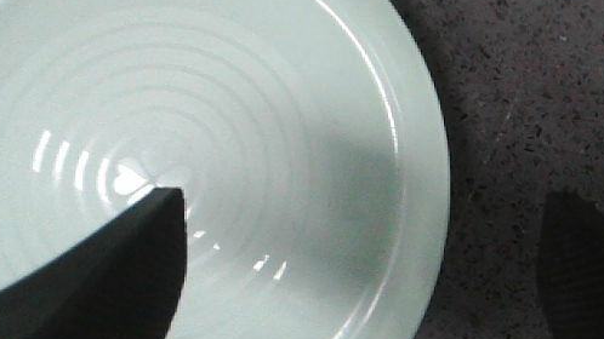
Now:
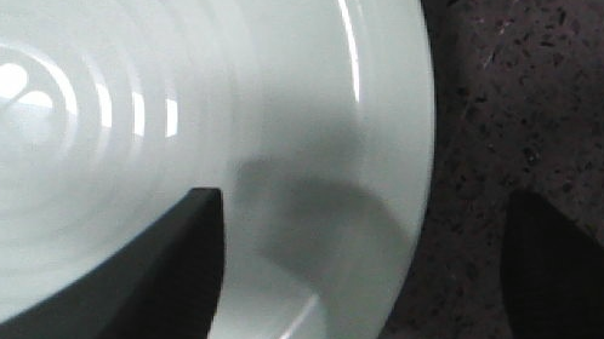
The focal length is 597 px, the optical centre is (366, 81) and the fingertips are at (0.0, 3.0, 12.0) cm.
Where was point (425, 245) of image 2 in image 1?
[440, 295]
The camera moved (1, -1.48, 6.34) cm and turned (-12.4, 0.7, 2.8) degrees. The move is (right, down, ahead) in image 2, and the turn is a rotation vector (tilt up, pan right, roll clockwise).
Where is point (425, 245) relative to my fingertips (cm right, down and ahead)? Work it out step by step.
Match in image 1: (440, 295)
Lens distortion: small
With the camera's turn undone = (440, 295) rotated by (12.4, -0.7, -2.8) degrees = (436, 154)
Disparity in y = 154 - 245 = -91 px
Pixels from centre = 154 - 81 = 73 px
Depth = (focal length × move down - pixels from centre × move ahead) / disparity = (597 × (-1.48) - 73 × 6.34) / (-91) = (-883.56 - 462.82) / (-91) = -1346.38 / (-91) = 14.8 cm
Right of the camera = (x - centre x) × depth / focal length = (425 - 366) × 14.8 / 597 = 1.5 cm
Down from the camera = (y - centre y) × depth / focal length = (245 - 81) × 14.8 / 597 = 4.1 cm
Offset = (right, down, depth) - fingertips = (1.5, 4.1, 14.8) - (0.0, 3.0, 12.0) = (1.5, 1.1, 2.8) cm
Would the fingertips close on that exact spot? no
